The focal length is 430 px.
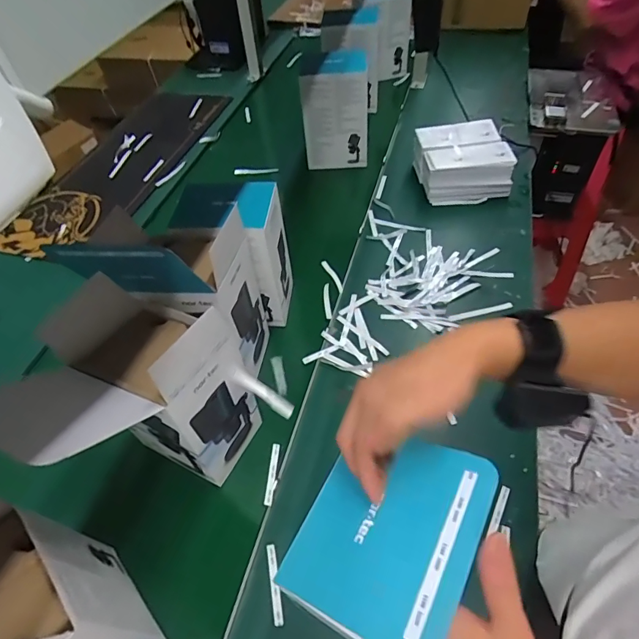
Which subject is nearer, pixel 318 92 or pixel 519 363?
pixel 519 363

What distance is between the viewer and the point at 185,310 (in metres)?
0.57

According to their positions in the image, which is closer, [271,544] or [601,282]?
[271,544]

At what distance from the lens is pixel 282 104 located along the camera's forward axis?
1.52 meters

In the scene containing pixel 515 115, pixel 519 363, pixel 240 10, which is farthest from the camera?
pixel 240 10

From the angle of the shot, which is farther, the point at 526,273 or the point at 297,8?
the point at 297,8

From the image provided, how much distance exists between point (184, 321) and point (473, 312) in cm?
49.7

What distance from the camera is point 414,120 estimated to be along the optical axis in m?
1.05

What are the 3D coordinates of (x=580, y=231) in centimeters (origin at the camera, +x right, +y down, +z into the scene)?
(80.9, -27.2, 133.8)

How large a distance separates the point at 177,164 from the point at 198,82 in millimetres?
596

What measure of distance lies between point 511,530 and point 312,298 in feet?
3.38

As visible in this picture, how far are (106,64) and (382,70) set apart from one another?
68.71 inches

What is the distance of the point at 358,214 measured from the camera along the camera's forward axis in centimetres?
145.3

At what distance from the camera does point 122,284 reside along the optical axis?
527 mm

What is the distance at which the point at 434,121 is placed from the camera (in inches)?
41.37

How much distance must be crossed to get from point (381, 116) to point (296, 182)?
328mm

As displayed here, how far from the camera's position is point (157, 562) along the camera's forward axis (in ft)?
2.29

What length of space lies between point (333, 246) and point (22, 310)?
0.93 meters

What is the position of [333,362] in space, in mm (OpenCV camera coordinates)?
(23, 72, 731)

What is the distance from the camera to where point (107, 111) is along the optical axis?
2470 mm

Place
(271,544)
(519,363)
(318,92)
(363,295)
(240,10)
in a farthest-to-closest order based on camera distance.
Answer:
(240,10), (318,92), (363,295), (271,544), (519,363)

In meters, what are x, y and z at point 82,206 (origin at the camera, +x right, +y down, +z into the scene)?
(-0.584, -0.278, 1.063)

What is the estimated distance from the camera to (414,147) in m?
1.04
